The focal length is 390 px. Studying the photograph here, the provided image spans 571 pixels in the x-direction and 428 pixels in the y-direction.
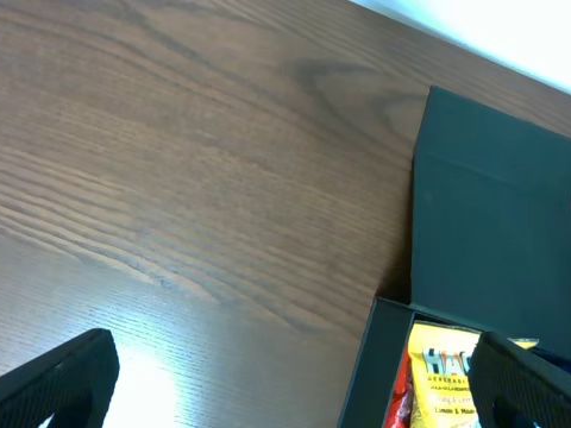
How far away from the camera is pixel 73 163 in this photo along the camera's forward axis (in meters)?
0.371

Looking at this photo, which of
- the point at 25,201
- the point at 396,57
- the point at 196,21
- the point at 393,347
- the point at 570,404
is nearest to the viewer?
the point at 570,404

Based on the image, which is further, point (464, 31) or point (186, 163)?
point (464, 31)

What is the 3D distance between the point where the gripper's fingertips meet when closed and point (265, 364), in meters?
0.308

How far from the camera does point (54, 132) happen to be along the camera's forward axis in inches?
14.60

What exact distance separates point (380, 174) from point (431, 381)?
20.6 cm

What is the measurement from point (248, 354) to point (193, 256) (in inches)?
4.36

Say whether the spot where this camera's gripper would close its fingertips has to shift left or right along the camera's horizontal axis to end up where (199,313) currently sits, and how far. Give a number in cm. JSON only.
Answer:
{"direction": "left", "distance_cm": 8.4}

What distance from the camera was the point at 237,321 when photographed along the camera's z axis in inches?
14.96

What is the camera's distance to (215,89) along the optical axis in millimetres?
396

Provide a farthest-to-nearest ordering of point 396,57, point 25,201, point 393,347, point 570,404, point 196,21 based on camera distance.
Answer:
point 396,57 > point 196,21 > point 25,201 > point 393,347 > point 570,404

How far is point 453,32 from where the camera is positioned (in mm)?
438

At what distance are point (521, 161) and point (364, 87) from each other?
201 millimetres

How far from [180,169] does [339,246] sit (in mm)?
179

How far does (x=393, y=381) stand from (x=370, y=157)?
0.724 ft

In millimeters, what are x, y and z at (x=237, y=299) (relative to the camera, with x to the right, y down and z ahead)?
(-47, 84, 382)

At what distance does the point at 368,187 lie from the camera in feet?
1.343

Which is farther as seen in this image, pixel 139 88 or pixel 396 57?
pixel 396 57

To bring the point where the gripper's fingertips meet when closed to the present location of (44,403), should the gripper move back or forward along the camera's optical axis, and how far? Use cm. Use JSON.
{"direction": "back", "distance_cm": 2.4}

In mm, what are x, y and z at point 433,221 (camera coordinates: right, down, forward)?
(144, 8, 373)

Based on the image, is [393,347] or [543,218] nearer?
[393,347]

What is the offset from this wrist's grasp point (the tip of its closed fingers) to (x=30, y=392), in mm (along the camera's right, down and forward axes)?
(-45, -3, -28)

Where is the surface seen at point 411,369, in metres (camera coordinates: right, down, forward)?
(0.109, 0.135, 0.332)

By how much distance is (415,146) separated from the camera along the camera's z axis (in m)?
0.420

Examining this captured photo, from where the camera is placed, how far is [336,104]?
0.412 m

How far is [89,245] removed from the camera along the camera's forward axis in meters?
0.367

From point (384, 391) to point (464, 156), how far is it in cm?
26.5
